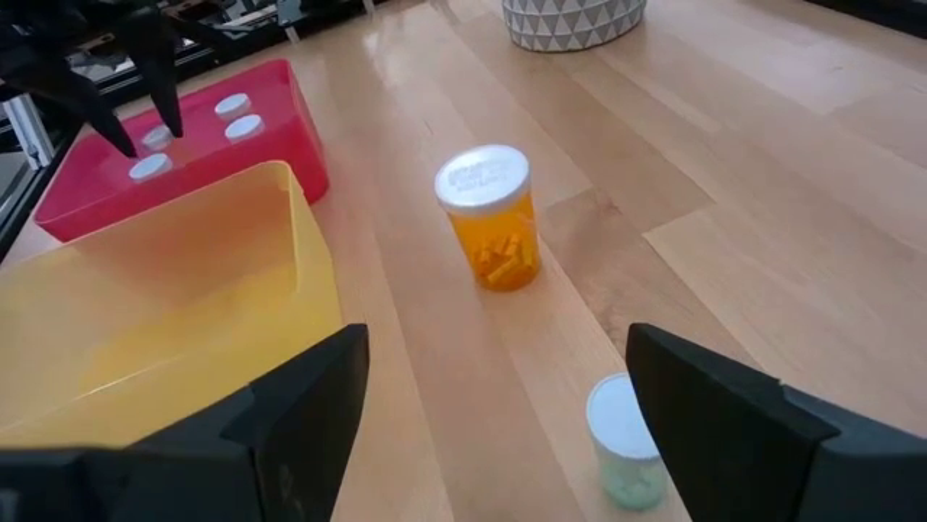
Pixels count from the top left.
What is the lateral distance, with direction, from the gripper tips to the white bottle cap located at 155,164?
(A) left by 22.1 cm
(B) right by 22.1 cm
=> (A)
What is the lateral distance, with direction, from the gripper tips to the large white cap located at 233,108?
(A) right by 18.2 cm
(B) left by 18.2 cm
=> (B)
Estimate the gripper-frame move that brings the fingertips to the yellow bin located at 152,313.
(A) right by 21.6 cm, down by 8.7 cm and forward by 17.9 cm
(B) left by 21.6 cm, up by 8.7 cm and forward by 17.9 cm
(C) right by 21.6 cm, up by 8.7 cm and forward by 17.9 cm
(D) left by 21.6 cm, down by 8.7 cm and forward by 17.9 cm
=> (D)
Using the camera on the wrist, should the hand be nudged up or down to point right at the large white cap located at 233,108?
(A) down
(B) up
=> (B)
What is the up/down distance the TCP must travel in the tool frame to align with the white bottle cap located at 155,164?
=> up by 0.5 cm
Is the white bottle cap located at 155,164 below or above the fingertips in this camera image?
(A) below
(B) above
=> (B)
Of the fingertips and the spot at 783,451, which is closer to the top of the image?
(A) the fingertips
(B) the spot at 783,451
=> (A)
